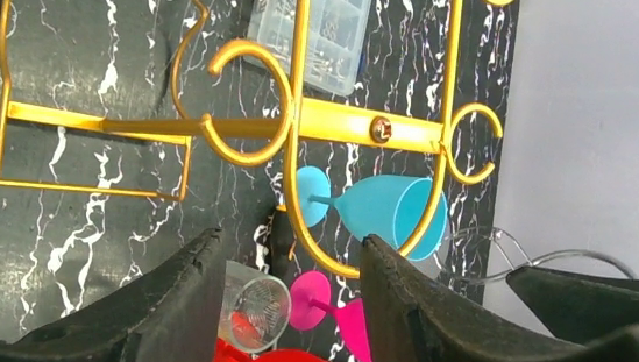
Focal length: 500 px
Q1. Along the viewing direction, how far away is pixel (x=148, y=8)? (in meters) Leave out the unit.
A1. 0.452

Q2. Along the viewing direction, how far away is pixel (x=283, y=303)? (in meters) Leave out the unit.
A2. 0.458

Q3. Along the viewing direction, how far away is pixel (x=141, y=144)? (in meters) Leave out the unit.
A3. 0.460

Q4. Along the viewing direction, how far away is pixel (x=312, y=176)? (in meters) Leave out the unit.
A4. 0.607

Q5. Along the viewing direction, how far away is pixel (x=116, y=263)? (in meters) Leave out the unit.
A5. 0.456

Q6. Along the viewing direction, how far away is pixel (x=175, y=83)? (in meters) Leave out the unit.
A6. 0.467

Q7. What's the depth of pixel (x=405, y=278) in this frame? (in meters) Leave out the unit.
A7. 0.102

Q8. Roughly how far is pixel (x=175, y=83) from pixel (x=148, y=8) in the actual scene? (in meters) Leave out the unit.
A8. 0.071

